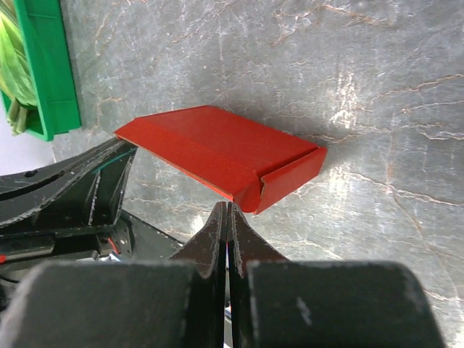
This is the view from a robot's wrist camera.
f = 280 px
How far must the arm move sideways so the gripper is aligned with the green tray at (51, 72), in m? The lateral shift required before the jaws line up with the green tray at (51, 72) is 0.275 m to the left.
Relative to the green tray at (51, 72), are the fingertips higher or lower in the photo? In the photo, the fingertips appear lower than the green tray at (51, 72).
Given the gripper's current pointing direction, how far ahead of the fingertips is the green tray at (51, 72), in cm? The along-axis distance from the fingertips to the green tray at (51, 72) works out to 32.5 cm.
